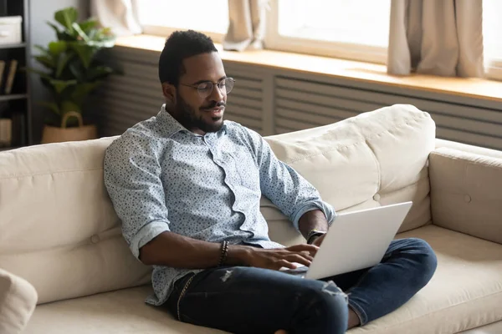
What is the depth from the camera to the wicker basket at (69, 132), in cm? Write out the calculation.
Edges: (42, 133), (96, 129)
Actual span across the line of sight ≈ 34.1 cm
Apparent span = √((96 - 42)² + (133 - 129)²) = 54 px
Focal length ≈ 840 px
Depth = focal length × actual span / apparent span = 840 × 34.1 / 54 = 530.4 cm
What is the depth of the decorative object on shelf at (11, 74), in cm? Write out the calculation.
Edges: (14, 59), (6, 94)
Actual span across the line of sight ≈ 22.1 cm
Apparent span = √((14 - 6)² + (94 - 59)²) = 36 px
Depth = focal length × actual span / apparent span = 840 × 22.1 / 36 = 515.7 cm
